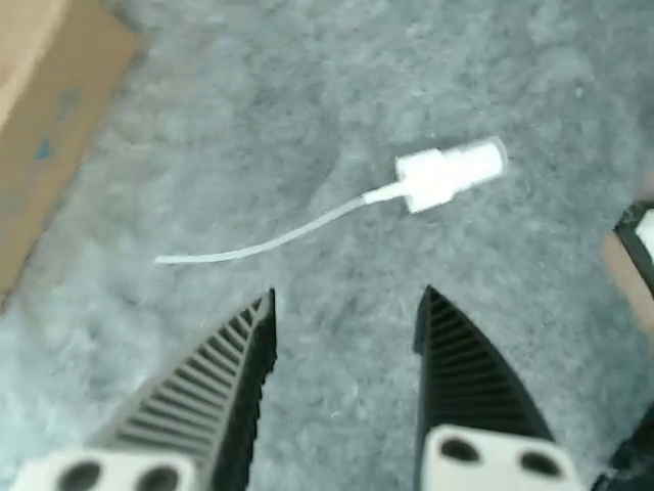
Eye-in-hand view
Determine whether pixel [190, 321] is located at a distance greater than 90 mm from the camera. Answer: yes
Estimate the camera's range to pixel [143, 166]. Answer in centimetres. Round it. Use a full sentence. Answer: From the viewpoint of this photo, pixel [143, 166] is 21 cm away.
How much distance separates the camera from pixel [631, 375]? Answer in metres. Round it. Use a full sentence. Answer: Pixel [631, 375] lies at roughly 0.19 m from the camera.
